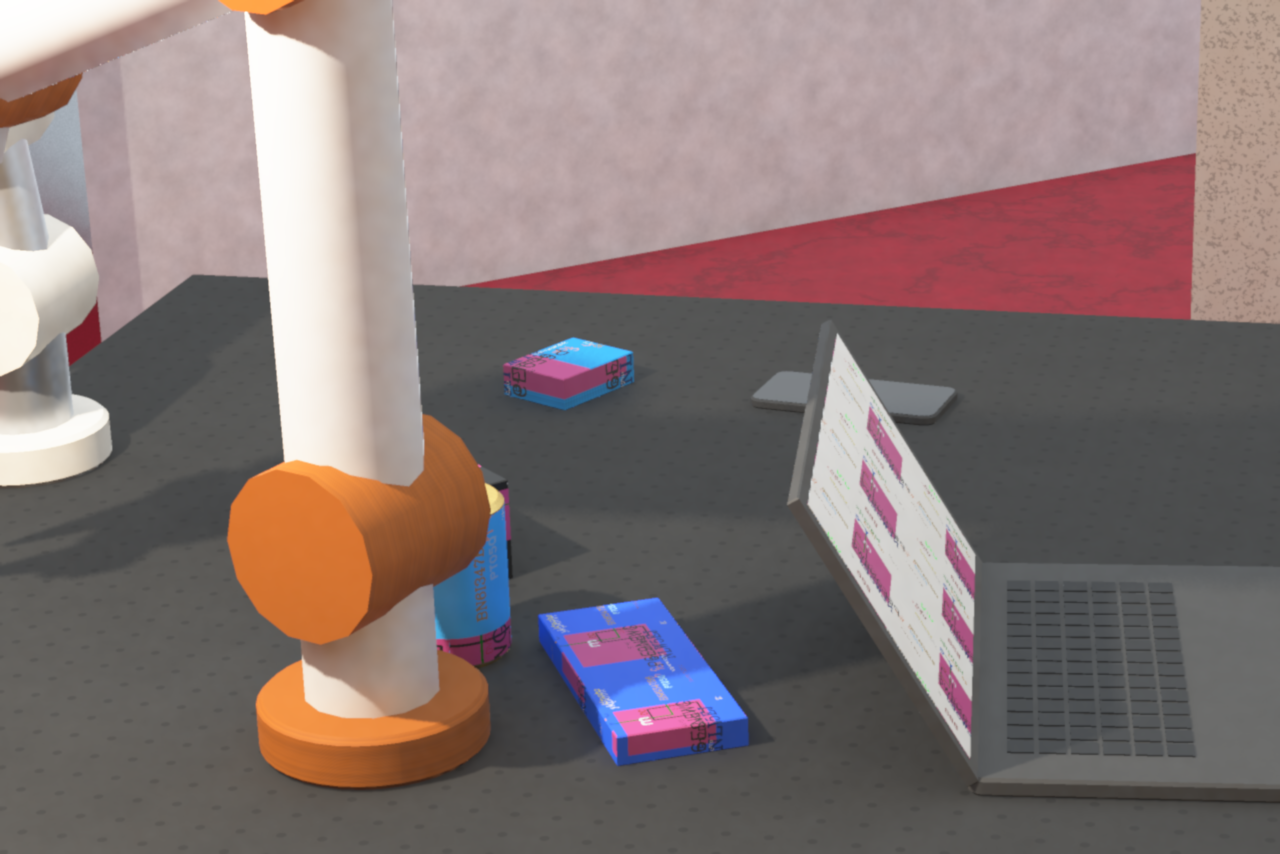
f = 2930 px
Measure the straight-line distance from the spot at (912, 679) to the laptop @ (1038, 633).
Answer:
23 centimetres
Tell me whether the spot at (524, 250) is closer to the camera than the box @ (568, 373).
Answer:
No
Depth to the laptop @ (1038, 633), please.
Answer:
191 centimetres
